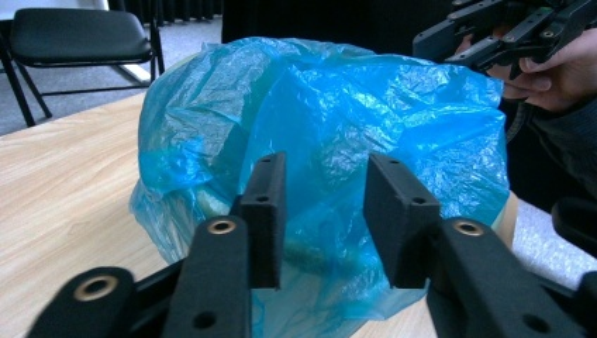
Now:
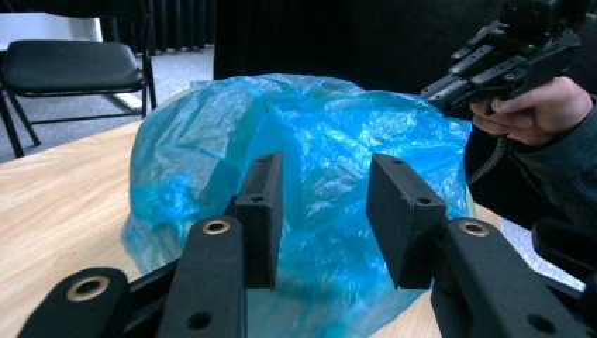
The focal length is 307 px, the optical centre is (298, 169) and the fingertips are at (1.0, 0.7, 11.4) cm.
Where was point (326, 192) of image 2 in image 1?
[353, 165]
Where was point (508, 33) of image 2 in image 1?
out of view
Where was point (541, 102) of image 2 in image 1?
[572, 58]
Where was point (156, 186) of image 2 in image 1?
[167, 151]
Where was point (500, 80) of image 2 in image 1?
[535, 39]
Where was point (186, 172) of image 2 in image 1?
[199, 137]
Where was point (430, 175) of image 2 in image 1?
[465, 144]
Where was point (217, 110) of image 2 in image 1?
[232, 71]
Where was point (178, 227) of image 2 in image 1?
[190, 195]
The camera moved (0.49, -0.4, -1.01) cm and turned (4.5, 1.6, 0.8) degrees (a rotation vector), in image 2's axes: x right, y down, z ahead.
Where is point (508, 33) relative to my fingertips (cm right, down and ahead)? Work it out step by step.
Same point in image 1: out of view, so can't triangulate
Depth by eye ≈ 25.9 cm
Right of the camera ≈ 18.0 cm
Down from the camera ≈ -11.6 cm
Offset = (right, down, depth) - fingertips = (18.0, -11.6, 25.9) - (1.0, 0.7, 11.4) = (17.0, -12.3, 14.5) cm
Between the fingers? no
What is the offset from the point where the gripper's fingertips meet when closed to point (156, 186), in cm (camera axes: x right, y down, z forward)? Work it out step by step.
Same point in image 1: (167, 151)
Lens distortion: small
Without the rotation = (167, 151) rotated by (-4.5, -1.6, -0.8) degrees = (157, 177)
Shift in y = 177 - 186 = -9 px, too small to triangulate
Depth by eye ≈ 13.5 cm
Right of the camera = (x - centre x) * depth / focal length = (156 - 298) * 13.5 / 307 = -6.2 cm
Down from the camera = (y - centre y) * depth / focal length = (186 - 169) * 13.5 / 307 = 0.7 cm
Offset = (right, down, depth) - fingertips = (-6.2, 0.7, 13.5) - (1.0, 0.7, 11.4) = (-7.2, 0.0, 2.1) cm
Between the fingers? no
